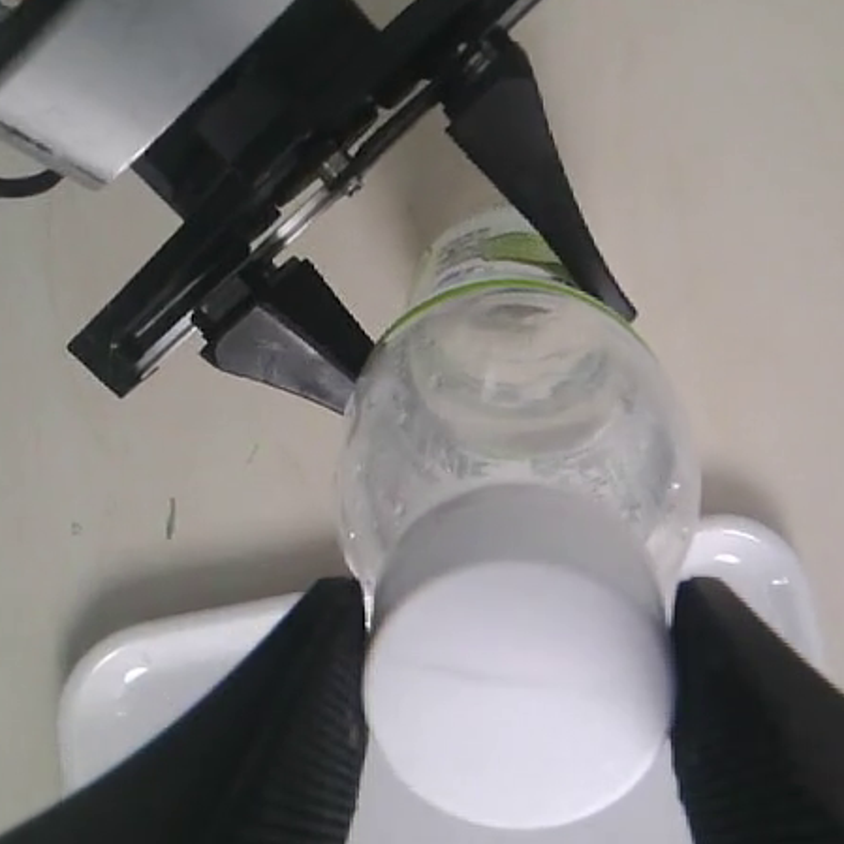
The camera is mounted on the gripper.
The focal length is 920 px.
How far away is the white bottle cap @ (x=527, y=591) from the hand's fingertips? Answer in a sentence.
The white bottle cap @ (x=527, y=591) lies roughly 21 mm from the fingertips.
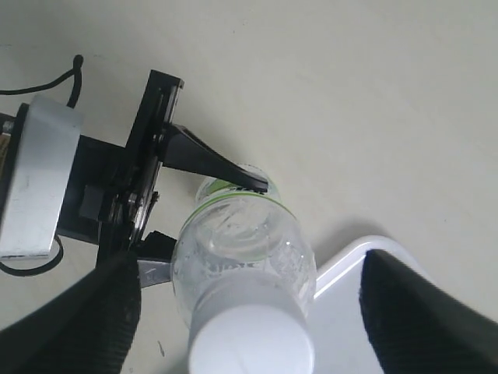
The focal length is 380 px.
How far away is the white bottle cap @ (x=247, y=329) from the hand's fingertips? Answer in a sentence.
The white bottle cap @ (x=247, y=329) lies roughly 15 mm from the fingertips.
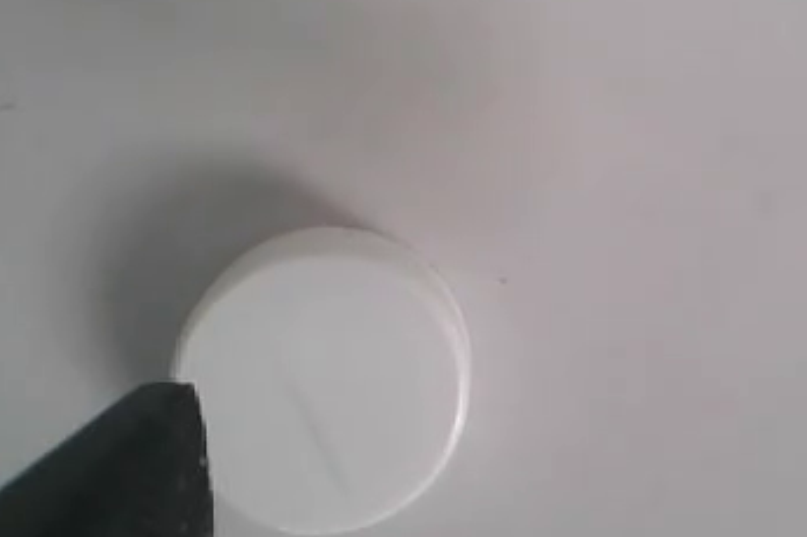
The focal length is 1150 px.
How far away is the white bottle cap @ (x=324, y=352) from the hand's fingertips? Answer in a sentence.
The white bottle cap @ (x=324, y=352) lies roughly 48 mm from the fingertips.
